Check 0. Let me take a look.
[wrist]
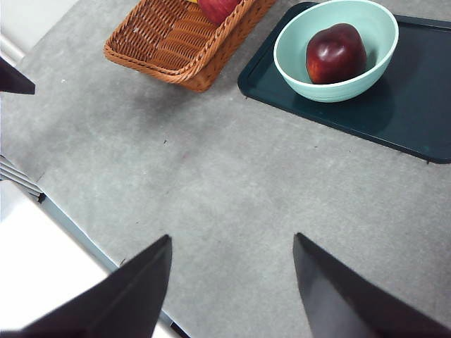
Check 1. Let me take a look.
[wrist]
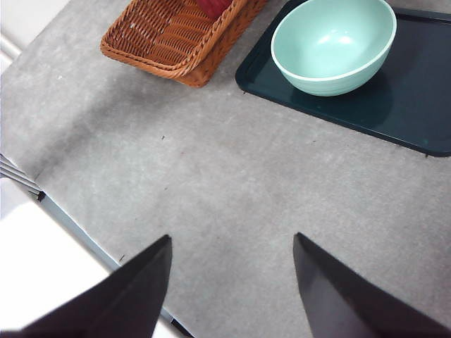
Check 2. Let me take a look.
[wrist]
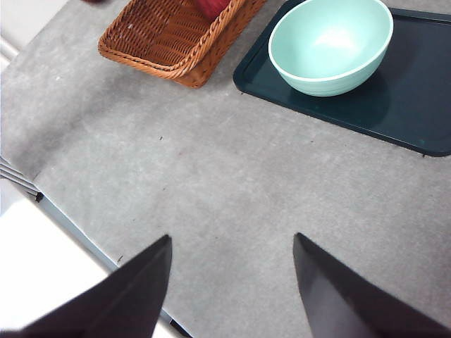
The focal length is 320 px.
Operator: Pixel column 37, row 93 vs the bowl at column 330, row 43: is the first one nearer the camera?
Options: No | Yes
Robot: No
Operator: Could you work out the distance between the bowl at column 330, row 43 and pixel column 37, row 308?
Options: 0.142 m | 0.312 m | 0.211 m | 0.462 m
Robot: 0.462 m
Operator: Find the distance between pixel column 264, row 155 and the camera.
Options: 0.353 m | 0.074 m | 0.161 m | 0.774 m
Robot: 0.353 m
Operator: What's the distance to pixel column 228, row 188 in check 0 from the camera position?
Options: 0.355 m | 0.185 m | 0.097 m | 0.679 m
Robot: 0.355 m
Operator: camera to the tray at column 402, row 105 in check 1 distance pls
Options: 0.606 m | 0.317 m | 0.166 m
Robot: 0.317 m
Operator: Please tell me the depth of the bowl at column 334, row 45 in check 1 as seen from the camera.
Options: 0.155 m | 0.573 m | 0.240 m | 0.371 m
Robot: 0.371 m
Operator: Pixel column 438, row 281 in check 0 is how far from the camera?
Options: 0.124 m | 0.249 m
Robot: 0.249 m
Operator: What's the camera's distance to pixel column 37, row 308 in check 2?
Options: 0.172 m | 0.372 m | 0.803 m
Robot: 0.372 m
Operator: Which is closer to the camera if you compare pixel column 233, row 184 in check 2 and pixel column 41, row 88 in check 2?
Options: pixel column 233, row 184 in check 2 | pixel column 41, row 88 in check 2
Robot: pixel column 233, row 184 in check 2
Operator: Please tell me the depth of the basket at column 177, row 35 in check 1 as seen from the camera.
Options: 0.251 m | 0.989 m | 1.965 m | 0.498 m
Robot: 0.498 m
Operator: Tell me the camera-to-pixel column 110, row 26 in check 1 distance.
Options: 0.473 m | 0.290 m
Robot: 0.473 m
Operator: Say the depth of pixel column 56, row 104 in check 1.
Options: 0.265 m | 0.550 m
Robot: 0.550 m
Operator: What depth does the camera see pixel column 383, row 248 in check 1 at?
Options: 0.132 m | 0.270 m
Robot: 0.270 m
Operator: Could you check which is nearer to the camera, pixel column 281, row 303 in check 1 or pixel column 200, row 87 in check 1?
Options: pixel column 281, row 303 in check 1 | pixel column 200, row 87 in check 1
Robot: pixel column 281, row 303 in check 1
